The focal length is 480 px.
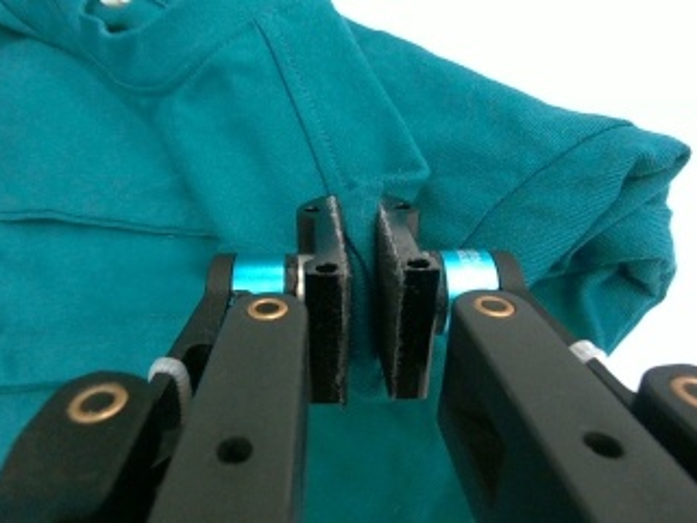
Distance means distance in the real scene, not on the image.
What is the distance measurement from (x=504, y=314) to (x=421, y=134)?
0.280ft

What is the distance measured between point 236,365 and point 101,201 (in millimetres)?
135

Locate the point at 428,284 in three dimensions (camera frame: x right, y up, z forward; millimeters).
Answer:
(14, -4, 86)

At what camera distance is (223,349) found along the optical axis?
0.06 meters

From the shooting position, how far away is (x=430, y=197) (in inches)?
5.38

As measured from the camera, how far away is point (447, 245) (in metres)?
0.13

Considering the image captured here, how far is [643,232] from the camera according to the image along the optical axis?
114mm

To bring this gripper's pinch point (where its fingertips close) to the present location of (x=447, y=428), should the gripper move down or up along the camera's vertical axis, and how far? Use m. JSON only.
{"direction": "down", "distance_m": 0.022}

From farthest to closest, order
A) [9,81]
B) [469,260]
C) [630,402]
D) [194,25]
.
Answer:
1. [9,81]
2. [194,25]
3. [469,260]
4. [630,402]

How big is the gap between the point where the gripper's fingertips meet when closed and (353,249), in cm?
1.0

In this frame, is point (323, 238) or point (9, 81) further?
point (9, 81)

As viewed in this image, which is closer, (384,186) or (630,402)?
(630,402)

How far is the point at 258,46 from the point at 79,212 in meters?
0.09

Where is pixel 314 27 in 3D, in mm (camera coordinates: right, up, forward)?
(-12, 80, 161)

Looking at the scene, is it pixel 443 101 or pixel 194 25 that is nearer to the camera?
pixel 443 101

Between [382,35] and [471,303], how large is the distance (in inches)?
4.97

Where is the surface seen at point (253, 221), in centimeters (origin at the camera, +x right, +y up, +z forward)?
(-2.9, 1.2, 14.2)

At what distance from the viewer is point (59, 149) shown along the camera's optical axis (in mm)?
180

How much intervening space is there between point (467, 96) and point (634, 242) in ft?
0.20

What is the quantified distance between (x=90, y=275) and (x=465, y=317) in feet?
0.43

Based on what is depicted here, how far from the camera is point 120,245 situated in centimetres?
15.8

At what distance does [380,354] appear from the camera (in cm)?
10.4

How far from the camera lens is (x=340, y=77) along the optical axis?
153 mm

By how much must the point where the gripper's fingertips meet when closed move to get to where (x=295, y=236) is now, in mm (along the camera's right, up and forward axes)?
(-16, 14, 24)

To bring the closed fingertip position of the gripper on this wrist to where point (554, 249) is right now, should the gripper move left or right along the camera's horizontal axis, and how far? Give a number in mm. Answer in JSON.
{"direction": "right", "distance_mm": 47}

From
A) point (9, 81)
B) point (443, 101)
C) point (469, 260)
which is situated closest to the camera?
point (469, 260)

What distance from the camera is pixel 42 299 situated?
5.90 inches
